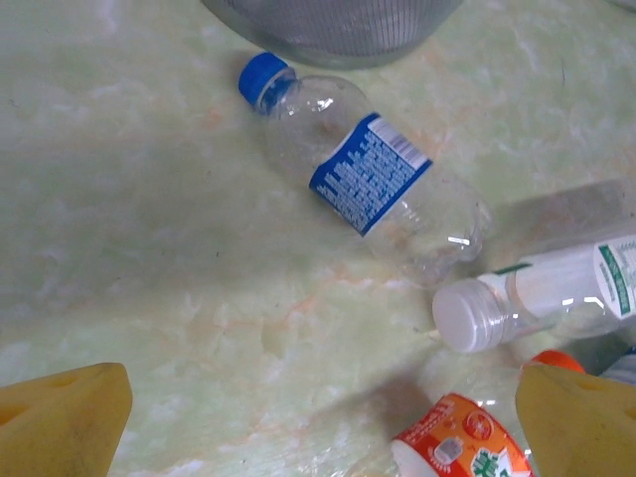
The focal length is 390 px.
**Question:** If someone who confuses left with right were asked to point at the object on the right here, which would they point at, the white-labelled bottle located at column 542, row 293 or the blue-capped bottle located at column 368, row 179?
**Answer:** the blue-capped bottle

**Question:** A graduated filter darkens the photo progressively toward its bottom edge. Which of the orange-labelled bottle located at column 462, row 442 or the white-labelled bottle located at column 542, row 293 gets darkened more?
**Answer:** the orange-labelled bottle

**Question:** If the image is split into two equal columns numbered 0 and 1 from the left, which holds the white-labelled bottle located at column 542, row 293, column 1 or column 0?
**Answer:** column 1

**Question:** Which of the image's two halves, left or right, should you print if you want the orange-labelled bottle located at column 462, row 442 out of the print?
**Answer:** left

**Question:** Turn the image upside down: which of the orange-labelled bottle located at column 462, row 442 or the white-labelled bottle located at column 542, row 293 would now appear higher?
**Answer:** the orange-labelled bottle

